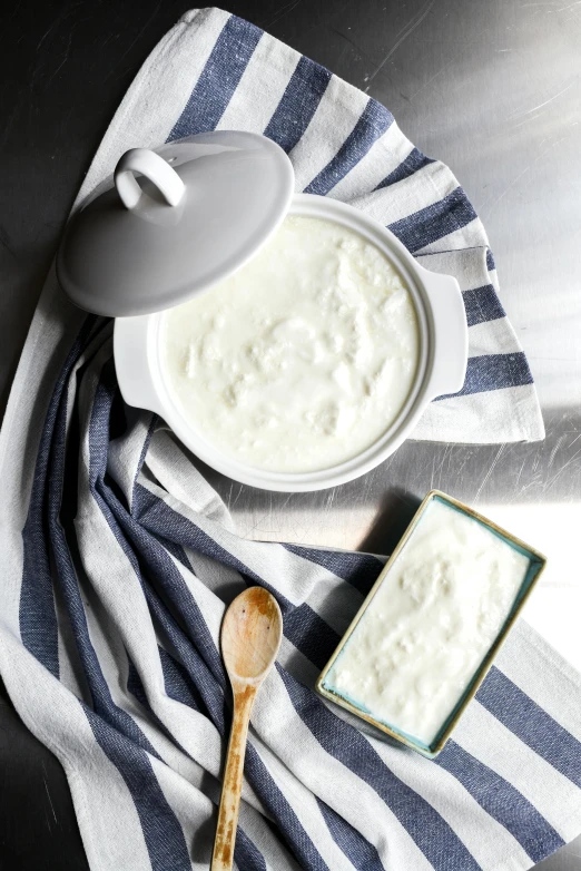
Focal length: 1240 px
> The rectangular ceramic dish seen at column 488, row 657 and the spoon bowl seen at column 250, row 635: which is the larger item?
the rectangular ceramic dish
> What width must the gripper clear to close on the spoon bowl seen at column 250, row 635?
1.8 in
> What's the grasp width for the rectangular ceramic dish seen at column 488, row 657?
4.0 in
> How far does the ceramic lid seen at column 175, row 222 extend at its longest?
6.8 in
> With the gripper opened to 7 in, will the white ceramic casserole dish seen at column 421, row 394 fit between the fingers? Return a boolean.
false
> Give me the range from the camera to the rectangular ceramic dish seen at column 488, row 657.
35.9 in
